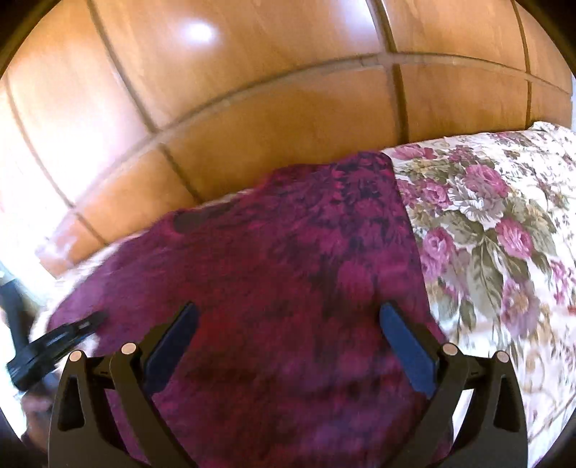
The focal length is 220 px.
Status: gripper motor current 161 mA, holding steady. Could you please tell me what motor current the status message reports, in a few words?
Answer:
161 mA
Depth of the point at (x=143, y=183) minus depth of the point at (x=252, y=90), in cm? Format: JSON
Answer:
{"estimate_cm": 8.1}
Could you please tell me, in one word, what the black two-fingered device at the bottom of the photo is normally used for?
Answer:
Gripping
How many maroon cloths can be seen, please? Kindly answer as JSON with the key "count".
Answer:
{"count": 1}
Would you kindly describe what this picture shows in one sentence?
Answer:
A dark maroon cloth is spread over a floral-patterned sheet in front of a padded brown headboard, with black gripper fingers in the foreground.
